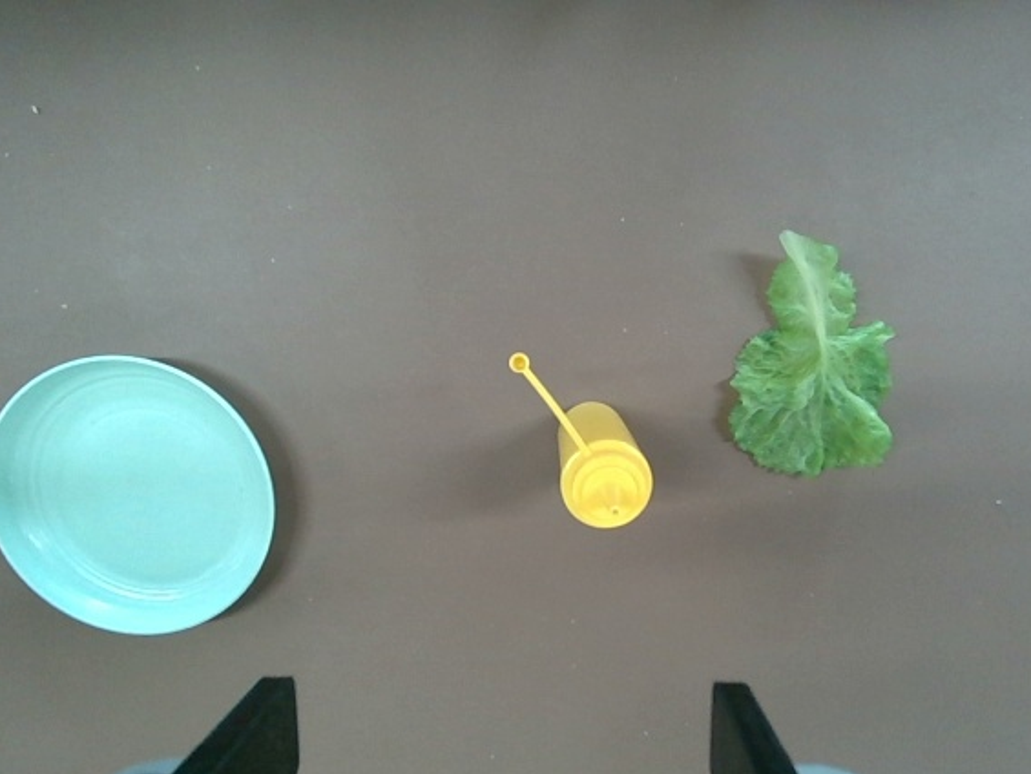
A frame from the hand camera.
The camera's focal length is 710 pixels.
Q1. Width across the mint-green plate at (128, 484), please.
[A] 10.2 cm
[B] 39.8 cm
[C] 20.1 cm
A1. C

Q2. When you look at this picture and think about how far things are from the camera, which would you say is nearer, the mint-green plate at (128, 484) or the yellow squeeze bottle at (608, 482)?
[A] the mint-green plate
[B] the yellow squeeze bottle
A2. B

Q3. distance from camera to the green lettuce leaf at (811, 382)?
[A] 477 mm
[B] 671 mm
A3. A

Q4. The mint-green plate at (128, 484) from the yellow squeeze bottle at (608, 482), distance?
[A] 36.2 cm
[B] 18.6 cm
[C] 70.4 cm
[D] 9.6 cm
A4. A

